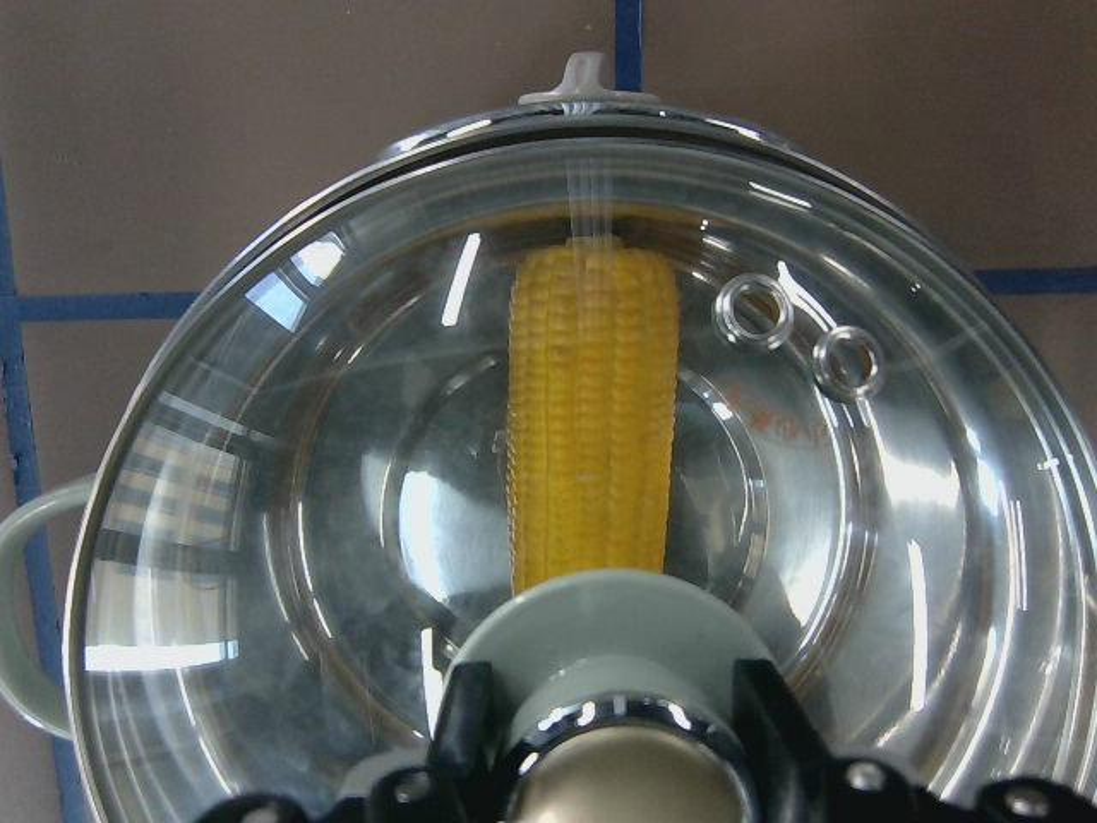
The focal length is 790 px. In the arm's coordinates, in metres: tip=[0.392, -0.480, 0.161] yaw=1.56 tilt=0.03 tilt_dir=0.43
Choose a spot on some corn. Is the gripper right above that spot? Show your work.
Corn: at (592, 300)
Spot straight below the gripper: (612, 704)
Offset right in the image ≈ 0.000 m
Offset up in the image ≈ 0.081 m
Image right, in the arm's axes = (cos(yaw), sin(yaw)) = (cos(1.56), sin(1.56)) = (0.011, 1.000)
Image up, in the arm's axes = (-sin(yaw), cos(yaw)) = (-1.000, 0.011)
Move = offset right × image right + offset up × image up = 0.000 × (0.011, 1.000) + 0.081 × (-1.000, 0.011) = (-0.081, 0.001) m
Target = tip + move = (0.392, -0.480) + (-0.081, 0.001) = (0.311, -0.479) m
Length of the move = √((-0.081)² + 0.001²) = 0.081 m
Lined up (within 0.02 m)? 0.081 ≥ 0.02, so no
